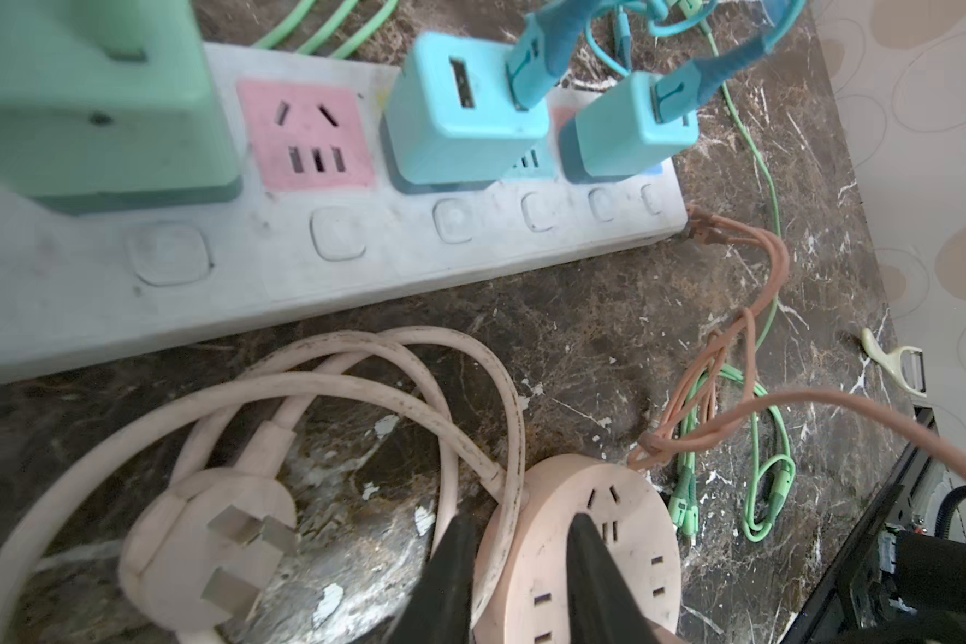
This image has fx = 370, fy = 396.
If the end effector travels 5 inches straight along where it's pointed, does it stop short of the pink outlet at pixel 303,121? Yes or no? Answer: no
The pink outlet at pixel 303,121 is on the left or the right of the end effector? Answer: Easy: left.
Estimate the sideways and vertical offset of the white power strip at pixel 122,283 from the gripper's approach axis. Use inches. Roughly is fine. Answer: Move the gripper 4 inches left and 2 inches up.
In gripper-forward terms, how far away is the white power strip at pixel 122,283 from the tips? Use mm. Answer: The white power strip at pixel 122,283: 26 millimetres.
